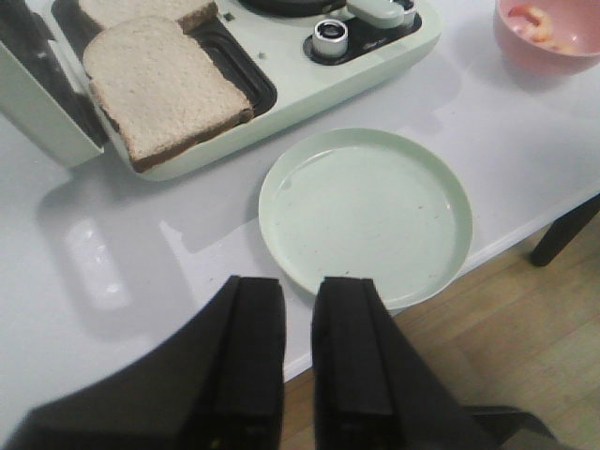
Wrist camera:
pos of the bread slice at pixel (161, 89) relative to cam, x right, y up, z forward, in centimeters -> (-11.7, 9.7, 39.0)
